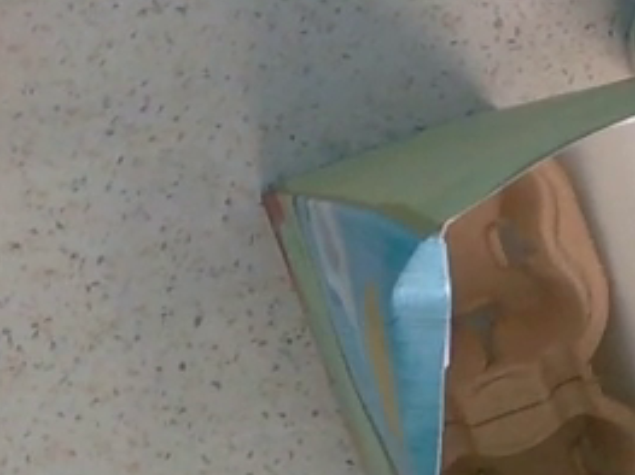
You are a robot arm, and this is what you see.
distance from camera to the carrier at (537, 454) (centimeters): 37.4
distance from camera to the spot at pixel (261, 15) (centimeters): 39.2
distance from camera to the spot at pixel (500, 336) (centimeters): 36.4
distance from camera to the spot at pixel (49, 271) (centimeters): 38.7
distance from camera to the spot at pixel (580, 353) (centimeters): 36.0
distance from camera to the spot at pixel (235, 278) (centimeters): 39.6
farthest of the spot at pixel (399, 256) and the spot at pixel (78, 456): spot at pixel (78, 456)
